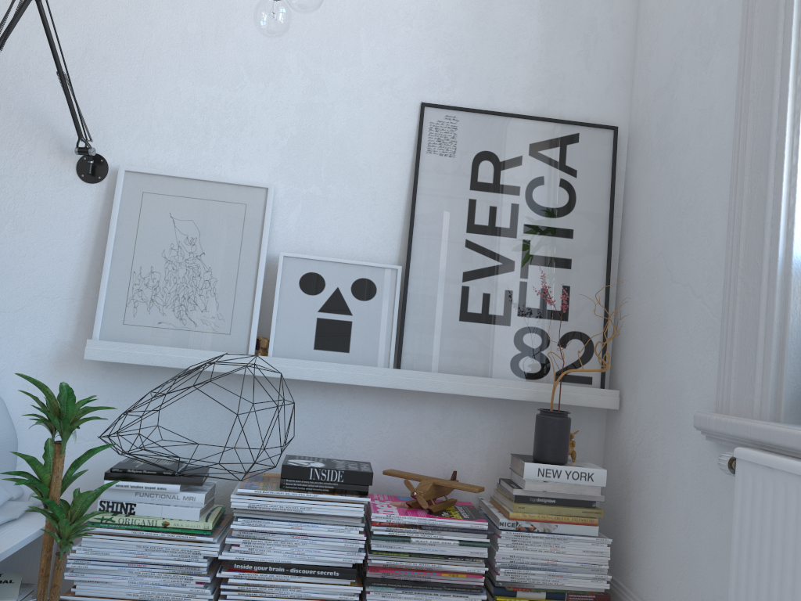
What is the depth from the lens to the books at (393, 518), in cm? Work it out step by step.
Opposite edges: (368, 516), (418, 517)
True size across the view ≈ 13.3 cm
Size in the image = √((418 − 368)² + (517 − 516)²) = 50 px
Focal length ≈ 690 px
Distance from the camera = focal length × true size ÷ size in the image = 690 × 13.3 ÷ 50 = 183.5 cm
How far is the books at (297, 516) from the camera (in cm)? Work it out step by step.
Opposite edges: (233, 512), (363, 521)
True size across the view ≈ 34.4 cm
Size in the image = √((363 − 233)² + (521 − 512)²) = 130 px
Distance from the camera = focal length × true size ÷ size in the image = 690 × 34.4 ÷ 130 = 182.6 cm
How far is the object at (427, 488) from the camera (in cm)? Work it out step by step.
Opposite edges: (383, 471), (483, 490)
True size across the view ≈ 28.8 cm
Size in the image = √((483 − 383)² + (490 − 471)²) = 102 px
Distance from the camera = focal length × true size ÷ size in the image = 690 × 28.8 ÷ 102 = 194.8 cm
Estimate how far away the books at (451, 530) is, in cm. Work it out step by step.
Opposite edges: (415, 528), (488, 533)
True size across the view ≈ 19.8 cm
Size in the image = √((488 − 415)² + (533 − 528)²) = 73 px
Distance from the camera = focal length × true size ÷ size in the image = 690 × 19.8 ÷ 73 = 187.2 cm
